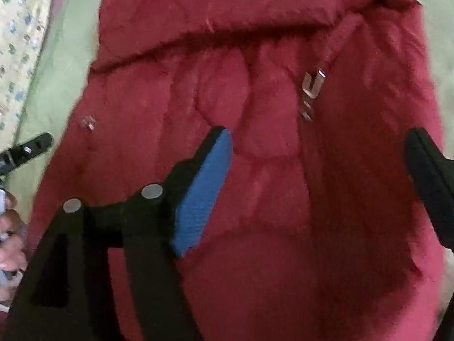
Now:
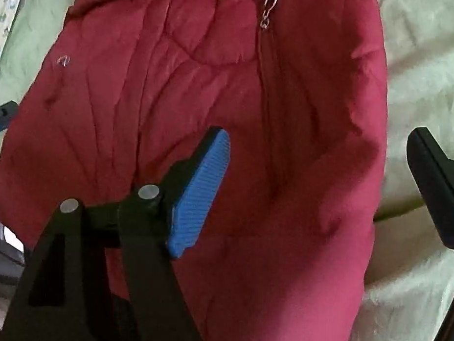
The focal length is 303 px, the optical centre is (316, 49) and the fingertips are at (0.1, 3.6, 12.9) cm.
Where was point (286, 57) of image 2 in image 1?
[335, 160]
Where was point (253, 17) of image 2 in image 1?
[294, 103]
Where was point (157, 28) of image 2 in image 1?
[186, 103]
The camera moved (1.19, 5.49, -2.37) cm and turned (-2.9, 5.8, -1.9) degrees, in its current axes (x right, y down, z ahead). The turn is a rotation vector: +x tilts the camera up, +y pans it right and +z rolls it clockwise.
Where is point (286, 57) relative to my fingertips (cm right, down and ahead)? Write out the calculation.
Same point in image 1: (335, 160)
Lens distortion: small
With the camera's turn undone = (335, 160) rotated by (2.9, -5.8, 1.9) degrees = (301, 143)
Shift in y = 143 - 57 = 86 px
Pixels from centre = 143 - 49 = 94 px
Depth = (focal length · move down - pixels from centre · move ahead) / shift = (303 · 5.49 - 94 · (-2.37)) / 86 = (1663.47 - (-222.78)) / 86 = 1886.25 / 86 = 21.9 cm
Right of the camera = (x - centre x) · depth / focal length = (286 - 316) · 21.9 / 303 = -2.2 cm
Down from the camera = (y - centre y) · depth / focal length = (57 - 49) · 21.9 / 303 = 0.6 cm
From the fingertips = (right, down, depth) - fingertips = (-2.2, 0.6, 21.9) - (0.1, 3.6, 12.9) = (-2.3, -3.0, 9.0) cm
Between the fingers? no
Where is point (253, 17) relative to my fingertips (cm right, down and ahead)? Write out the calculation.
Same point in image 1: (294, 103)
Lens distortion: small
With the camera's turn undone = (294, 103) rotated by (2.9, -5.8, 1.9) degrees = (262, 87)
Shift in y = 87 - 17 = 70 px
Pixels from centre = 87 - 49 = 38 px
Depth = (focal length · move down - pixels from centre · move ahead) / shift = (303 · 5.49 - 38 · (-2.37)) / 70 = (1663.47 - (-90.06)) / 70 = 1753.53 / 70 = 25.1 cm
Right of the camera = (x - centre x) · depth / focal length = (253 - 316) · 25.1 / 303 = -5.2 cm
Down from the camera = (y - centre y) · depth / focal length = (17 - 49) · 25.1 / 303 = -2.7 cm
From the fingertips = (right, down, depth) - fingertips = (-5.2, -2.7, 25.1) - (0.1, 3.6, 12.9) = (-5.3, -6.3, 12.2) cm
Between the fingers? no
